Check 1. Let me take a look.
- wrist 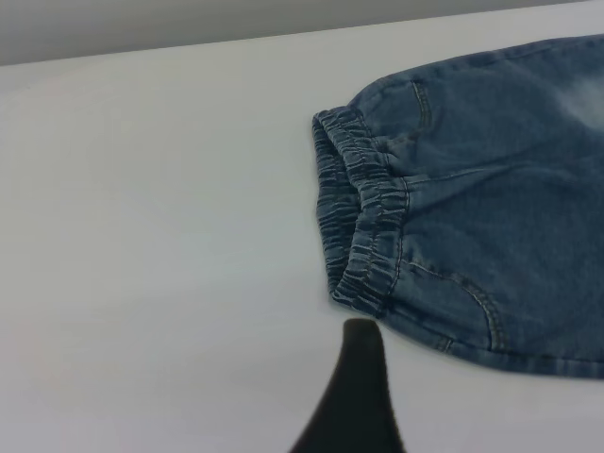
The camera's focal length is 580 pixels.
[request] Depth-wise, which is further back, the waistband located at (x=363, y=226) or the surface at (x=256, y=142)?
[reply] The surface at (x=256, y=142).
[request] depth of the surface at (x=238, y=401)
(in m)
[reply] 0.444 metres.
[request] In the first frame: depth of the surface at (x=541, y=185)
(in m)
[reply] 0.556 metres.
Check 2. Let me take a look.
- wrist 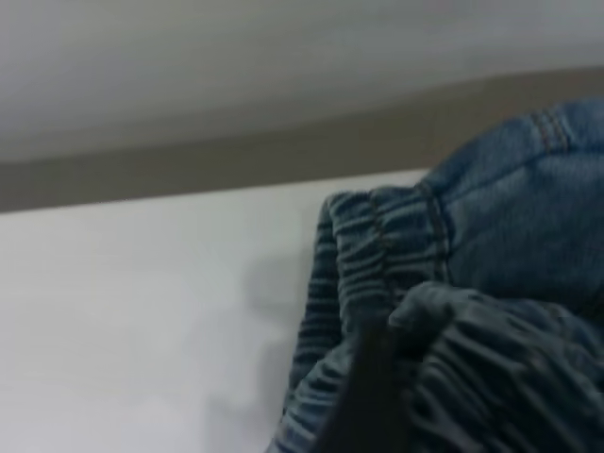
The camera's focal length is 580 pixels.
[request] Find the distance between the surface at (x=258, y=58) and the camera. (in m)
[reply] 0.266 metres.
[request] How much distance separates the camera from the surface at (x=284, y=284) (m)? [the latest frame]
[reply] 0.240 metres.
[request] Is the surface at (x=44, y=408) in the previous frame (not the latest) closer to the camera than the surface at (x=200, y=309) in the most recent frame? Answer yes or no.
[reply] No.
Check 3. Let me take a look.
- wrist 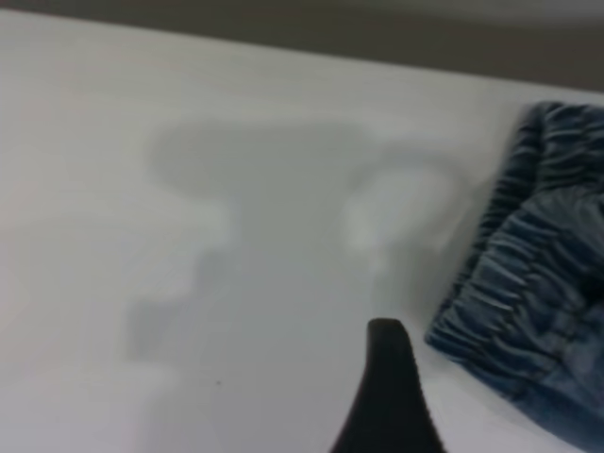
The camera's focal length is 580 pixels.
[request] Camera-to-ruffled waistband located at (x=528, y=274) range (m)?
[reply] 0.234 metres.
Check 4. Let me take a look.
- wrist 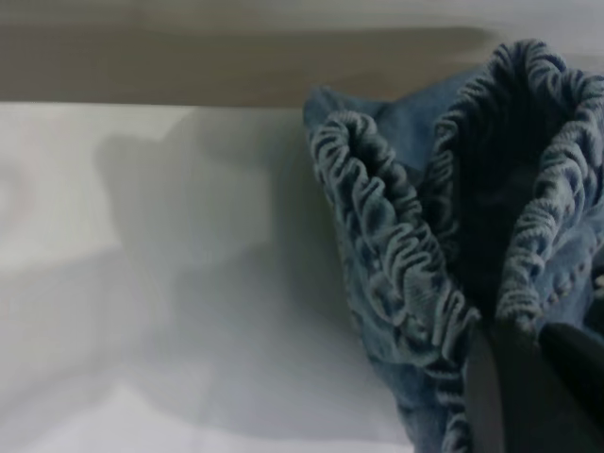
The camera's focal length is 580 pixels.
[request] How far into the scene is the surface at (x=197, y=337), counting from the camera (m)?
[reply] 0.260 metres.
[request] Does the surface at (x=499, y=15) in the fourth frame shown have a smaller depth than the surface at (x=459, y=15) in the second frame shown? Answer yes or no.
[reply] No.
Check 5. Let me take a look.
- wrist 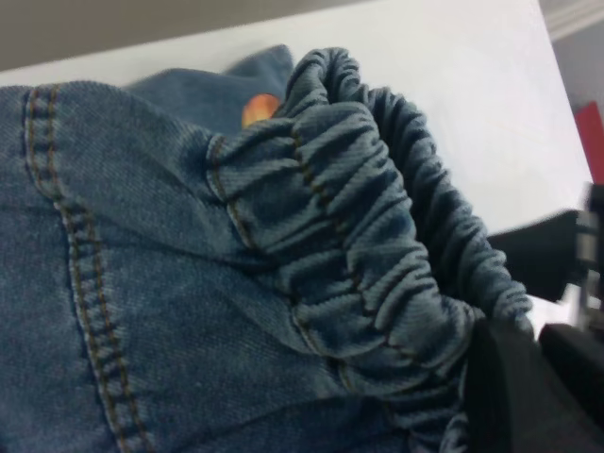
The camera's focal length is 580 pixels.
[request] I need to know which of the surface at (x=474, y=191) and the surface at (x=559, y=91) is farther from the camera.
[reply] The surface at (x=559, y=91).
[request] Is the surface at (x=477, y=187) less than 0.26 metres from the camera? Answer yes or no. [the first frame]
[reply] No.
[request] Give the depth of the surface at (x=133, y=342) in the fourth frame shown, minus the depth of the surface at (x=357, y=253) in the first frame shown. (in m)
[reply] -0.263 metres.
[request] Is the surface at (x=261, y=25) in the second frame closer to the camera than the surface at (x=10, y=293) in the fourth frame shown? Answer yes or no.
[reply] No.
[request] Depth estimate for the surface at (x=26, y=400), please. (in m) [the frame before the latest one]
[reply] 0.216 metres.
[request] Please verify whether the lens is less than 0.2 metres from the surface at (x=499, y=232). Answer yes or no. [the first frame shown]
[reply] No.
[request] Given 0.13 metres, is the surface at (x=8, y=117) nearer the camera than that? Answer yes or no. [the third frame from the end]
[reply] No.
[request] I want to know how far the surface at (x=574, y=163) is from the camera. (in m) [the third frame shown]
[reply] 0.247 metres.
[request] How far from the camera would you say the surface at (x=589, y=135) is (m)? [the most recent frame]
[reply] 1.497 metres.
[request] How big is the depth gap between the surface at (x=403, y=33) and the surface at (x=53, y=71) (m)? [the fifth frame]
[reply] 0.208 metres.
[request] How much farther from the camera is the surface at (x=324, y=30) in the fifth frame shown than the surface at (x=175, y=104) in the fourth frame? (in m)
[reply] 0.163 metres.
